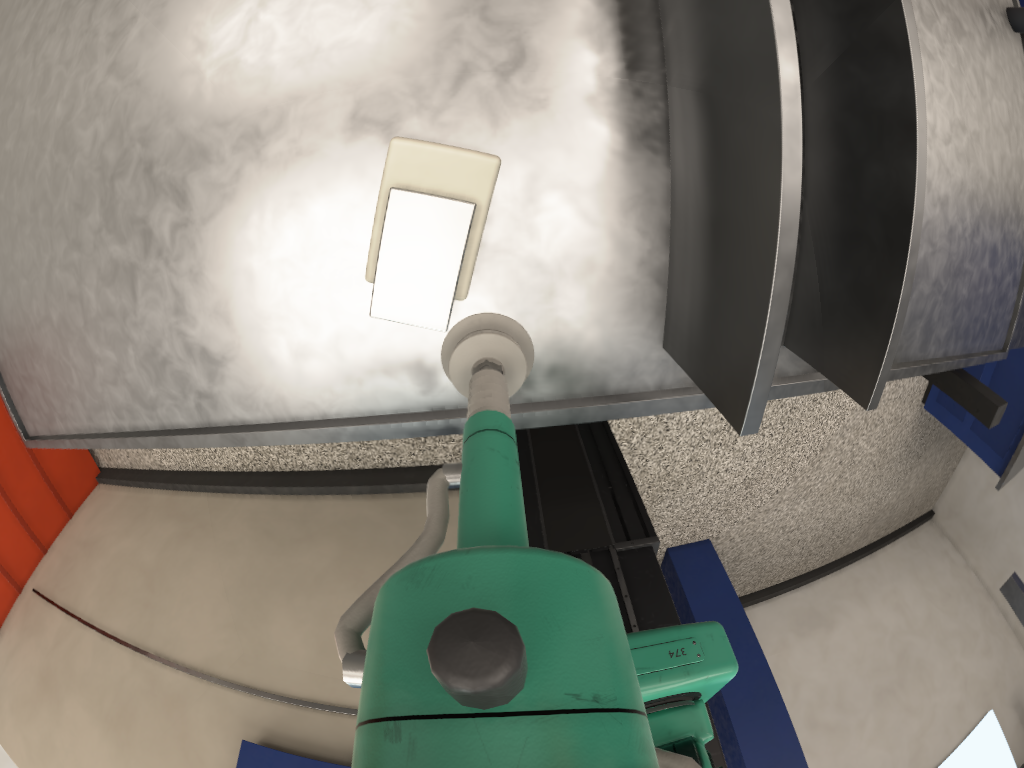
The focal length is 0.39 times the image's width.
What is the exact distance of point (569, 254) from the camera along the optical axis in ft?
1.56

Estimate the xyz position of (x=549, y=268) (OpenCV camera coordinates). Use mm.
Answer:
(47, -145, 484)

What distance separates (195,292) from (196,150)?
21.2cm

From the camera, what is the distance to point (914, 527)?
2649 mm

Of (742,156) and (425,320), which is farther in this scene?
(425,320)

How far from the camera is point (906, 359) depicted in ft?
1.93

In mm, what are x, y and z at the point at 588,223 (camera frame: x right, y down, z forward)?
(94, -198, 458)

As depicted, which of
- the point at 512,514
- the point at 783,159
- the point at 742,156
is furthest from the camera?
the point at 742,156

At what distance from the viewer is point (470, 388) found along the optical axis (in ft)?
0.52

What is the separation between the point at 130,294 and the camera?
0.44 m

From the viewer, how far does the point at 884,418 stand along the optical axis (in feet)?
5.98

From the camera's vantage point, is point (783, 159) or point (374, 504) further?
point (374, 504)

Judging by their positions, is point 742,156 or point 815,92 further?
point 815,92

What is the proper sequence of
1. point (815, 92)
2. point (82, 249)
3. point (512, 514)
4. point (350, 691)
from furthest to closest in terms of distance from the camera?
point (350, 691), point (82, 249), point (815, 92), point (512, 514)

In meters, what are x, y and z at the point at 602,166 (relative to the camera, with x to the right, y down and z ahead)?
(0.109, -0.263, 0.423)

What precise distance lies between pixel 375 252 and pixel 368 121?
16.5 cm

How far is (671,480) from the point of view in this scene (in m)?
1.85

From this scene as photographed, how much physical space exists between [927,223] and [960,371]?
0.78 m

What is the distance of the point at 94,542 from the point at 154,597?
79.7cm

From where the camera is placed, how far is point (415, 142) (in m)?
0.37

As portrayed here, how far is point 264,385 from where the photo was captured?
536 mm

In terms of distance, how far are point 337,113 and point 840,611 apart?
439.3 cm

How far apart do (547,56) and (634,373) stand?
1.460 ft
